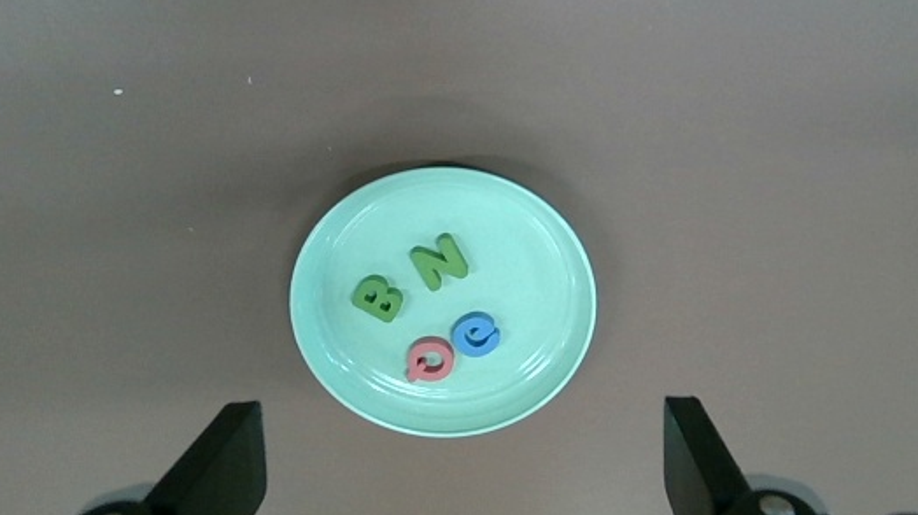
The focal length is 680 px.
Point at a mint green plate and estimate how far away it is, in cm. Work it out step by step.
Position in the image: (529, 279)
Endpoints: (291, 302), (594, 302)
Apparent size = 594 − 291 = 303 px
True size ≈ 19.6 cm
Distance from the camera = focal length × true size ÷ apparent size = 680 × 19.6 ÷ 303 = 44.0 cm
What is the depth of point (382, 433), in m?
0.500
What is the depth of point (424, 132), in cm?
42.9
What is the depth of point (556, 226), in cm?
43.1
